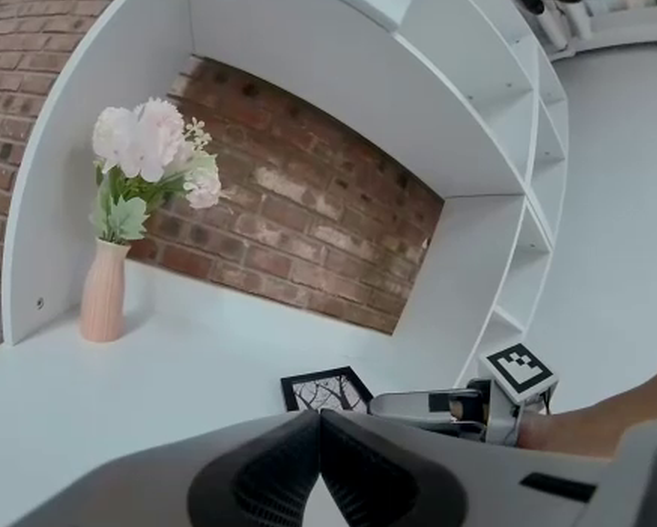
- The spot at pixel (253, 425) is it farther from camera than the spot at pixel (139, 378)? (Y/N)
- N
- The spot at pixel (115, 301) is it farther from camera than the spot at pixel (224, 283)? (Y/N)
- N
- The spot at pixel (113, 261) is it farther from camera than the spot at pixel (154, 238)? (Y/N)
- N
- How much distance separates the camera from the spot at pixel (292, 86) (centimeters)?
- 39.3 cm
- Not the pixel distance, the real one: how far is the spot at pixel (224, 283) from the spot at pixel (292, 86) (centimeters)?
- 43.0 cm
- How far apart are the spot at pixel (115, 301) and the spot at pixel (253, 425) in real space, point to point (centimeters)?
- 26.9 cm
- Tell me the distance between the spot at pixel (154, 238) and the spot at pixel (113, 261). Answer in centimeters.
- 22.5 cm
